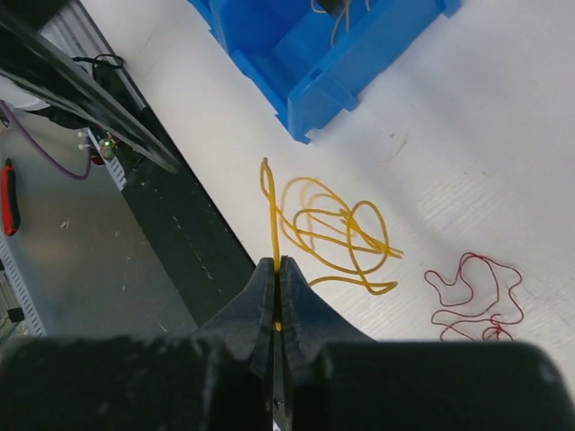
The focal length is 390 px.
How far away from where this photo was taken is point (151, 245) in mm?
597

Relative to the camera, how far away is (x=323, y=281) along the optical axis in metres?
0.463

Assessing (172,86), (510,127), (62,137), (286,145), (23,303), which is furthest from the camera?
(23,303)

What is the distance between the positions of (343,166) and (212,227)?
8.08 inches

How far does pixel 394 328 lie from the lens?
0.423m

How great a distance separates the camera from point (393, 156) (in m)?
0.427

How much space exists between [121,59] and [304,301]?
0.663m

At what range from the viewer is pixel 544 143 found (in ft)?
1.189

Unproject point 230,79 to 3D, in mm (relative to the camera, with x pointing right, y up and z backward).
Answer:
(-78, 186, -530)

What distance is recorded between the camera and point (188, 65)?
1.857 feet

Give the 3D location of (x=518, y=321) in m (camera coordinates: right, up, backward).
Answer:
(0.220, -0.101, -0.368)

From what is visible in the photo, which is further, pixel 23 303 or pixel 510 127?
pixel 23 303

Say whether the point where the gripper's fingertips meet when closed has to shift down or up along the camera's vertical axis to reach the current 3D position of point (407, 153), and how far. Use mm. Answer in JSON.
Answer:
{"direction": "up", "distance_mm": 86}

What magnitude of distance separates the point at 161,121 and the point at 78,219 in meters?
0.253

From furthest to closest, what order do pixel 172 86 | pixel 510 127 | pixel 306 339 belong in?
pixel 172 86 → pixel 510 127 → pixel 306 339

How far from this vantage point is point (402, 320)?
16.52 inches

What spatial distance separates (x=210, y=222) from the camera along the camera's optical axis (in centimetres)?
54.2

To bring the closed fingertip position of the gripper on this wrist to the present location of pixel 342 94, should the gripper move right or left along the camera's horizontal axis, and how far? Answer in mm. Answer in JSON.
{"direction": "right", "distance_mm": 61}

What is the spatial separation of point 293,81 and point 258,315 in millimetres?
435

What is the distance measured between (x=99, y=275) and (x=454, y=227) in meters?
0.563

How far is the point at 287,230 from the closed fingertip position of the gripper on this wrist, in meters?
0.337

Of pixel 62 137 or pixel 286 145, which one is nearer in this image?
pixel 286 145

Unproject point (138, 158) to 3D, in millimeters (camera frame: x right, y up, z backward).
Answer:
(-234, 90, -606)

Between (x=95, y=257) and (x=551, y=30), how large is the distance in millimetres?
693

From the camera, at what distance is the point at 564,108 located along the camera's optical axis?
1.165 ft

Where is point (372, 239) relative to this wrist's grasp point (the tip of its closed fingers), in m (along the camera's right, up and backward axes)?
(0.099, -0.008, -0.287)

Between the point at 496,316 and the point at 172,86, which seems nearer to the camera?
the point at 496,316
